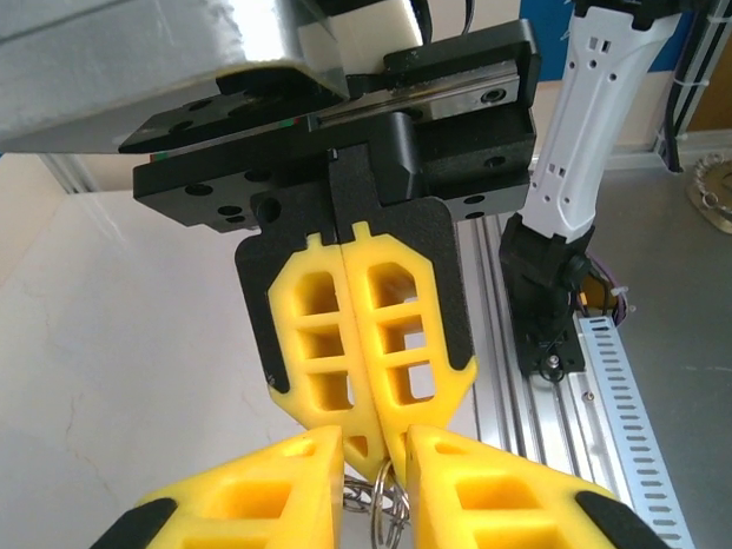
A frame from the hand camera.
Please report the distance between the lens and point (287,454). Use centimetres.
7.8cm or so.
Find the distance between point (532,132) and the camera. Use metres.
It's 0.120m away.
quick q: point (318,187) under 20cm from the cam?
Yes
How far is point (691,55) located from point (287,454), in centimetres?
It comes to 77.7cm.
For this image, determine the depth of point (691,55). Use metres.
About 0.619m from the camera.
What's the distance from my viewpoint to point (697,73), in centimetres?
63.6cm from the camera.
